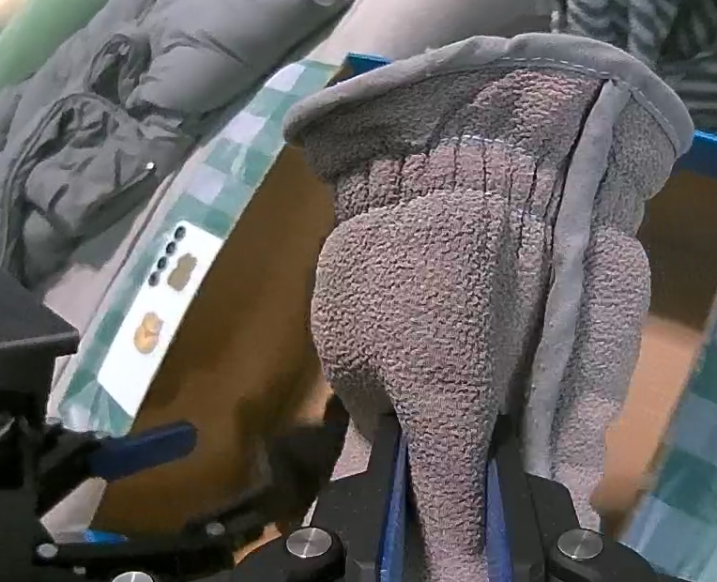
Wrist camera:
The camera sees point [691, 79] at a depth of 41.0 centimetres.
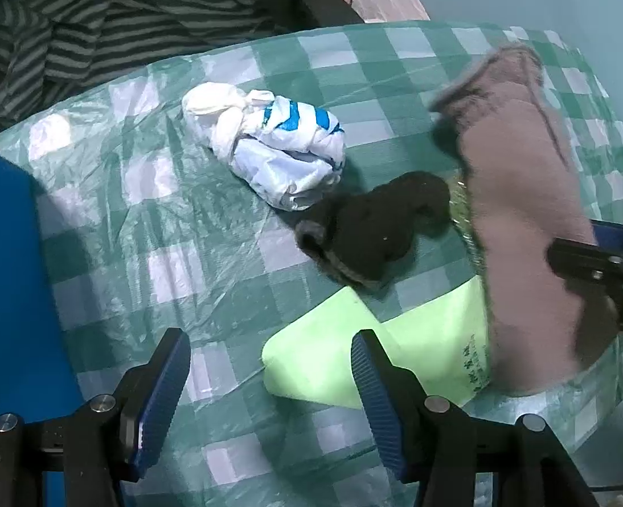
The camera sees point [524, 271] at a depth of 16.9 centimetres.
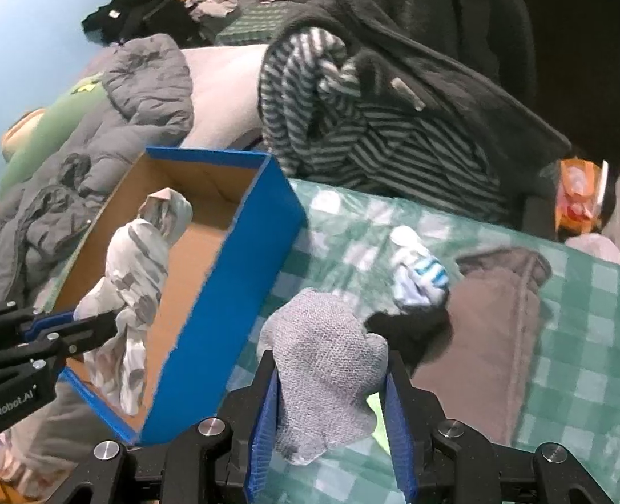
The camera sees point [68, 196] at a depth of 95.8 centimetres.
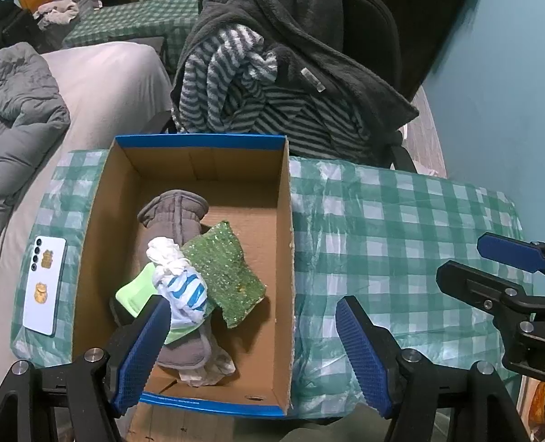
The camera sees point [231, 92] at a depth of 54.5 centimetres.
